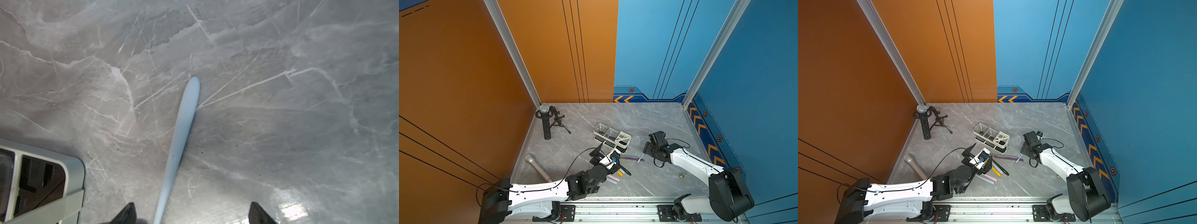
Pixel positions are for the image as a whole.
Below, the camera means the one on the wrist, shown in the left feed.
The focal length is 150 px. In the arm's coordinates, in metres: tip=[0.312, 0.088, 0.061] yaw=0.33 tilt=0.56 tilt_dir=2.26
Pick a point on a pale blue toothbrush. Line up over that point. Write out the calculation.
Pale blue toothbrush: pixel (180, 144)
Spot straight below the gripper: (204, 184)
Error right in the picture ≈ -0.024 m
Error up in the picture ≈ 0.035 m
Picture right, in the arm's axes = (cos(yaw), sin(yaw)) = (cos(0.33), sin(0.33)) = (0.946, 0.324)
Picture up, in the arm's axes = (-sin(yaw), cos(yaw)) = (-0.324, 0.946)
Move = error right × picture right + error up × picture up = -0.024 × (0.946, 0.324) + 0.035 × (-0.324, 0.946) = (-0.034, 0.025) m
Target = tip + move = (0.312, 0.088) + (-0.034, 0.025) = (0.278, 0.113) m
Distance to move = √((-0.034)² + 0.025²) = 0.042 m
Lined up before the move (within 0.02 m)? 0.042 ≥ 0.02, so no
